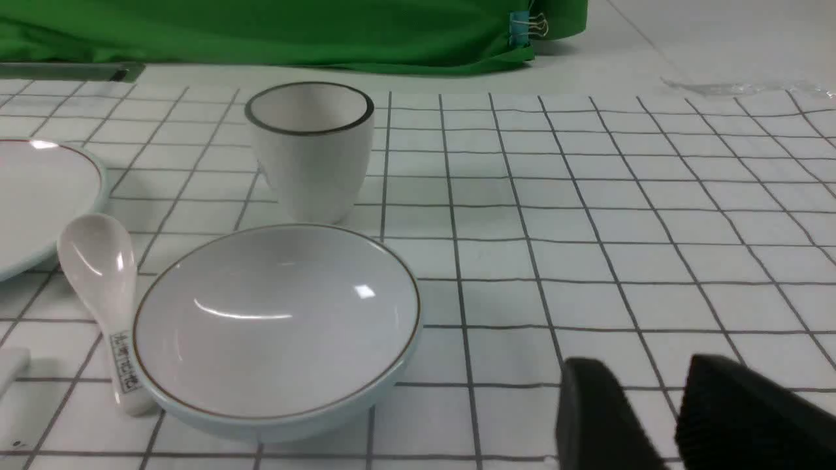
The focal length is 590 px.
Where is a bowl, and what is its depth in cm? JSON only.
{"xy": [277, 322], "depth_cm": 32.7}
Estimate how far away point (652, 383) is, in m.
0.303
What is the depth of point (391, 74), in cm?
61.4
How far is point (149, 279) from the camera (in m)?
0.350
